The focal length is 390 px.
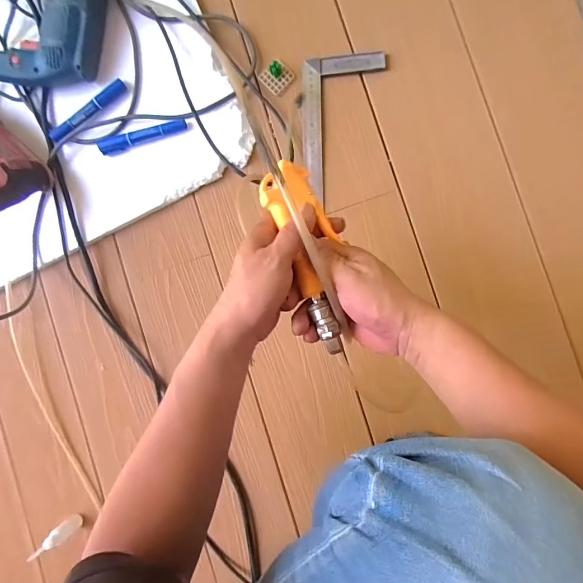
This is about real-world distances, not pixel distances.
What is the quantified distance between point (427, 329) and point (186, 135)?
0.49 metres

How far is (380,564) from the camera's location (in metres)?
0.20

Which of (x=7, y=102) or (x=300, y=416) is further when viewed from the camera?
(x=7, y=102)

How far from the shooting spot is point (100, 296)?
0.66 meters

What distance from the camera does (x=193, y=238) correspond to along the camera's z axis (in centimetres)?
64.0

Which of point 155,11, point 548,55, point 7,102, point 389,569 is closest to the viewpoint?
point 389,569

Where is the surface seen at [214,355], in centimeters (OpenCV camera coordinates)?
(-6.6, 5.4, 32.9)

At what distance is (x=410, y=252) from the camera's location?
1.909 feet

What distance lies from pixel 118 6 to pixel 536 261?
2.547ft

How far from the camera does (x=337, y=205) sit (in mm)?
597

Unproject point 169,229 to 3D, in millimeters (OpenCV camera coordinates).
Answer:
(-202, -103, 647)

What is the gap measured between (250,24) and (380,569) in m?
0.73

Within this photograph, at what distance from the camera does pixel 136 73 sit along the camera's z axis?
63.9 cm

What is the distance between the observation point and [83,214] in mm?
658

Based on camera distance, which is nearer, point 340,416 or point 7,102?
point 340,416

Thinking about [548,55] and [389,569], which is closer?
[389,569]

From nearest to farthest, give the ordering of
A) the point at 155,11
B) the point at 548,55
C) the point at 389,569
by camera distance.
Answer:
1. the point at 389,569
2. the point at 548,55
3. the point at 155,11

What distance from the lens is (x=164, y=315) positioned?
65.1 cm

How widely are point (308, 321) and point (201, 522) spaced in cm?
21.6

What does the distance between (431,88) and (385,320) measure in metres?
0.44

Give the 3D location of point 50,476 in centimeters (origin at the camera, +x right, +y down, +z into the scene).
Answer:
(-42.5, 32.7, 68.5)

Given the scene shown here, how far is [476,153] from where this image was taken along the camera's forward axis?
0.57 m

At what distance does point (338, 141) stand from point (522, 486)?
525 mm
